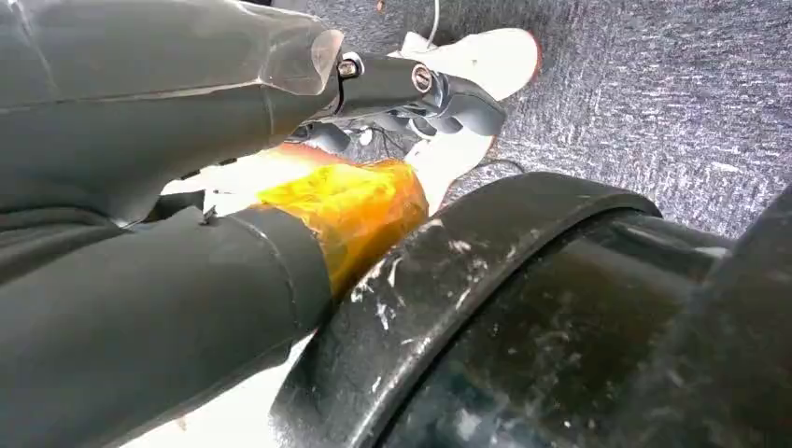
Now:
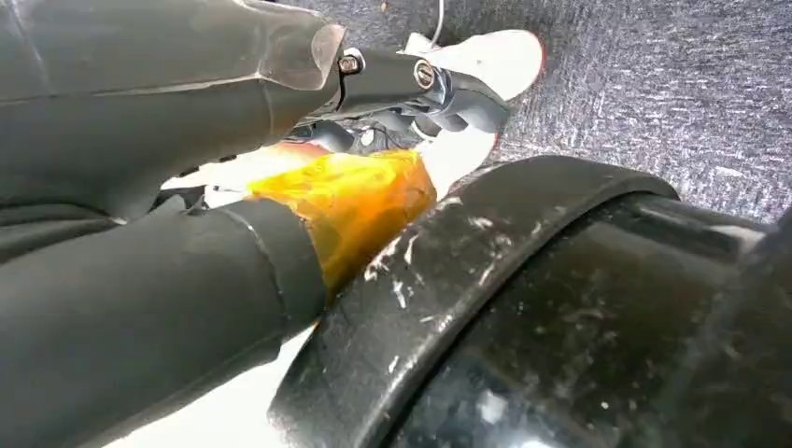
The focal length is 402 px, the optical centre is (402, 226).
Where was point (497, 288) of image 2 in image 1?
[474, 311]
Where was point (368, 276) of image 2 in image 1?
[354, 298]
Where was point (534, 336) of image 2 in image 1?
[507, 357]
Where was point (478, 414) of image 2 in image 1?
[454, 432]
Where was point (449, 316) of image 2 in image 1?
[428, 339]
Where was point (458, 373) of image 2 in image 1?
[436, 392]
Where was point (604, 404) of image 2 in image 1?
[567, 423]
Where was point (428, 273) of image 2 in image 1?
[409, 296]
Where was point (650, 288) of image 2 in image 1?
[615, 310]
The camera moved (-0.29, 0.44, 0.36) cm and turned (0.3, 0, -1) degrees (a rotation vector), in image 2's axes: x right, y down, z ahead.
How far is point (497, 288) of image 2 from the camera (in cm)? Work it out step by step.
In image 1: (474, 311)
Lens distortion: small
With the camera's turn undone = (474, 311) rotated by (-0.3, 0, 1) degrees = (473, 314)
Shift in y = 314 − 288 = 26 px
Pixels from centre = 314 − 226 = 88 px
Depth = (focal length × move down − pixels from centre × move ahead) / shift = (402 × 0.44 − 88 × 0.36) / 26 = (176.88 − 31.68) / 26 = 145.2 / 26 = 5.6 cm
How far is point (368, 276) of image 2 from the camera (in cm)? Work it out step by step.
In image 1: (354, 298)
Lens distortion: small
With the camera's turn undone = (354, 298) rotated by (-0.3, 0, 1) degrees = (353, 299)
Shift in y = 299 − 276 = 23 px
Pixels from centre = 299 − 226 = 73 px
Depth = (focal length × move down − pixels from centre × move ahead) / shift = (402 × 0.44 − 73 × 0.36) / 23 = (176.88 − 26.28) / 23 = 150.6 / 23 = 6.5 cm
